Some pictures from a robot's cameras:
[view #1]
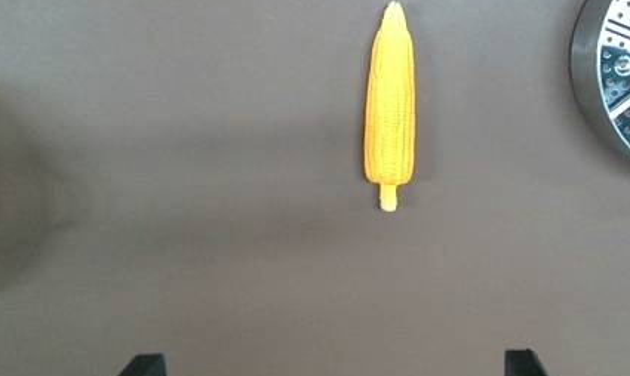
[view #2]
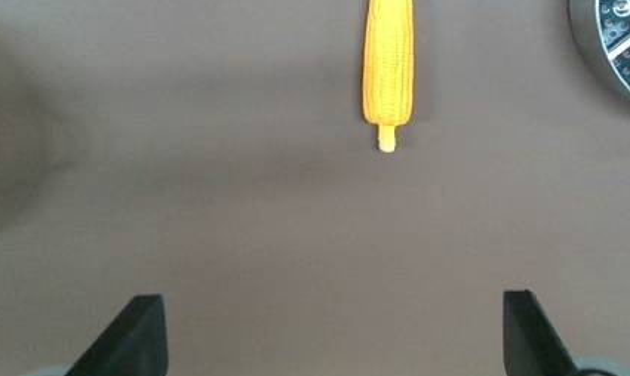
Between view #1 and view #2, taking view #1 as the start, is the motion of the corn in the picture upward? Yes
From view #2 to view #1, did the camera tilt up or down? Up
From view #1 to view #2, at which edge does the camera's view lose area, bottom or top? Top
